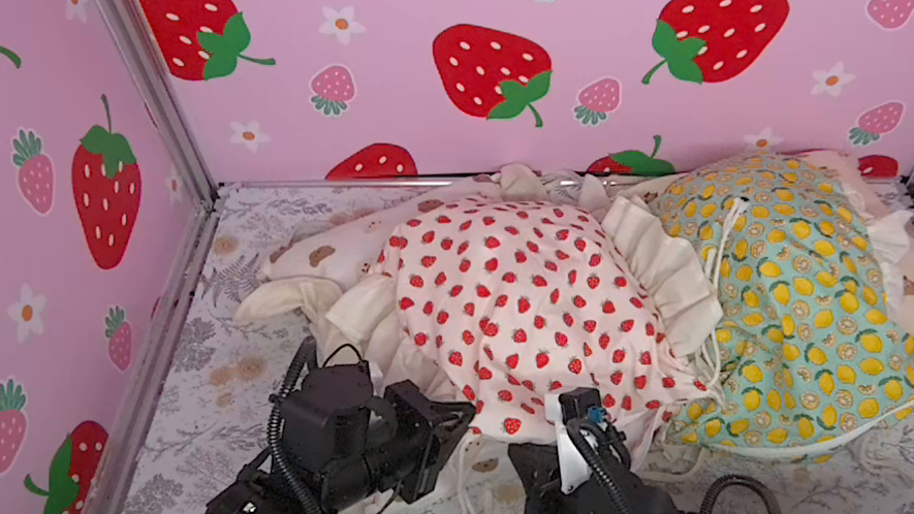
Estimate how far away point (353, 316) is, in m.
0.917
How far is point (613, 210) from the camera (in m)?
1.031
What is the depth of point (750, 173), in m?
0.949
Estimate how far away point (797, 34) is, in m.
1.076
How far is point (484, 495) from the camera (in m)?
0.908
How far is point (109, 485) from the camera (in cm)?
96.9
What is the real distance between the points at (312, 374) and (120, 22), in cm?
66.9
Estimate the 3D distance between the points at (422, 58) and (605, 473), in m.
0.714
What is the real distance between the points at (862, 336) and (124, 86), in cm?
102.1
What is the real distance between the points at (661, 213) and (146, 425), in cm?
74.1
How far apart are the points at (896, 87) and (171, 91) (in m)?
1.086
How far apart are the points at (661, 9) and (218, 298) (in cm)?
75.8
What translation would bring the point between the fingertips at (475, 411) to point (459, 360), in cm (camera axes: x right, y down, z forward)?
-1.9, -4.9, 2.5
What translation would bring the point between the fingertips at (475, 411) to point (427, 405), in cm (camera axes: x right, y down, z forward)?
-4.5, -1.3, -3.7
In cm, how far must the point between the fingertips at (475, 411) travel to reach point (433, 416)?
10.5
